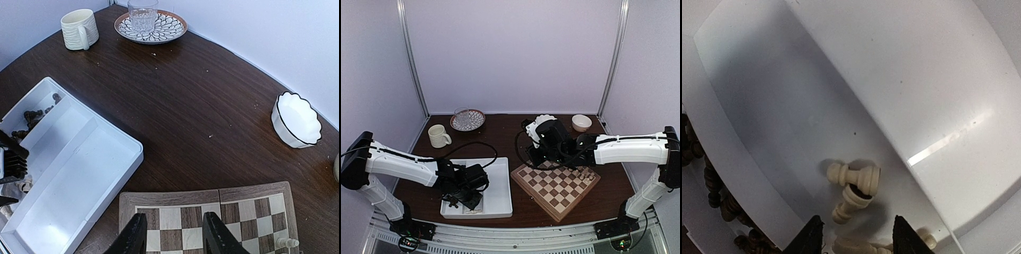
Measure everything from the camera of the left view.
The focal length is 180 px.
Operator: Report the depth value at pixel [37, 102]. Measure in inches. Reply in plain English.
Robot: The distance between the lens and pixel [37, 102] is 12.1 inches.
Operator: Work out which of the board at pixel [174, 197] and pixel [103, 79] is closer to the camera. Reply in plain English.
Robot: The nearer to the camera, of the board at pixel [174, 197] and pixel [103, 79], is the board at pixel [174, 197].
Operator: Please report the distance between the lens and pixel [271, 121]. Measure in inches. Reply in plain English.
Robot: The estimated depth of pixel [271, 121] from the camera is 14.3 inches.
Operator: Which of these two is further from the camera: pixel [246, 100], pixel [123, 29]? Reply in plain English.
Robot: Between pixel [246, 100] and pixel [123, 29], the greater distance from the camera belongs to pixel [123, 29].
Operator: does the camera sit more than 16 inches from pixel [276, 238]
(Y/N)
Robot: N.
Operator: What's the depth to pixel [53, 49], in inches? Reply in plain English.
Robot: Pixel [53, 49] lies at roughly 16.3 inches from the camera.
